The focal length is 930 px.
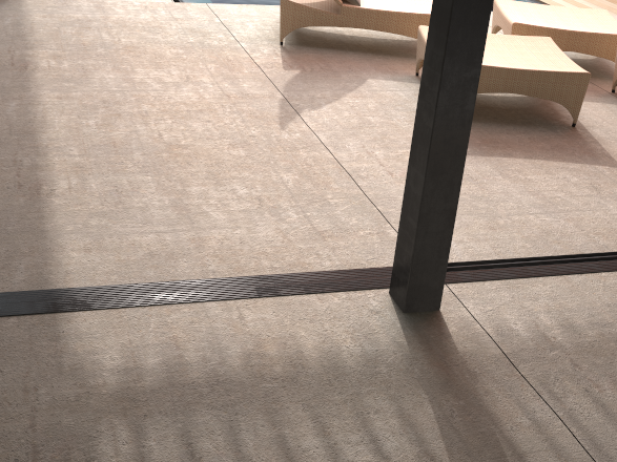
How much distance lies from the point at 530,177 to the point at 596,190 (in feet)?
0.92

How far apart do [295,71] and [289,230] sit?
6.39 feet

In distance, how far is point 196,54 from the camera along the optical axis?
521cm

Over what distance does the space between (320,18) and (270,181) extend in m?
2.06

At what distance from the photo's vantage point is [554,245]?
348 cm

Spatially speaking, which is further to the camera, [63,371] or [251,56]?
[251,56]

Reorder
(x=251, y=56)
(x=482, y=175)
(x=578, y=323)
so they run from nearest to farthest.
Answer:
(x=578, y=323) → (x=482, y=175) → (x=251, y=56)

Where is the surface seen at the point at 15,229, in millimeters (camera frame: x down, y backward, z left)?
(-7, -3160, 989)

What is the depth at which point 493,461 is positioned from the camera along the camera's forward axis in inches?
92.1

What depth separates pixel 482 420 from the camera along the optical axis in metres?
2.48

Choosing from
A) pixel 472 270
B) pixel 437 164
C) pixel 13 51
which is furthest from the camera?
pixel 13 51

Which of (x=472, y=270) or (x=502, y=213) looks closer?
(x=472, y=270)

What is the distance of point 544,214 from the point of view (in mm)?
3720

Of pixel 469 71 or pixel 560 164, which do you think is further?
pixel 560 164

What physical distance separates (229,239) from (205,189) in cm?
41

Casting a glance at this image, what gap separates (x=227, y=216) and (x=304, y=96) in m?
1.50

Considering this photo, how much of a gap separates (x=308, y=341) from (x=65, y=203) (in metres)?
1.17

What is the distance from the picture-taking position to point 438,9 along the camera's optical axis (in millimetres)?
2544

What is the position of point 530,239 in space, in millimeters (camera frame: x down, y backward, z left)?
(31, -3501, -828)

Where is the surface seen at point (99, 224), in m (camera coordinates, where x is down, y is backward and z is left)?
(-0.03, -3.26, 0.73)

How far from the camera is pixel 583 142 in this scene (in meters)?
4.54

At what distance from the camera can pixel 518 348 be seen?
2.80m

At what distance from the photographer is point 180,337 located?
266 cm
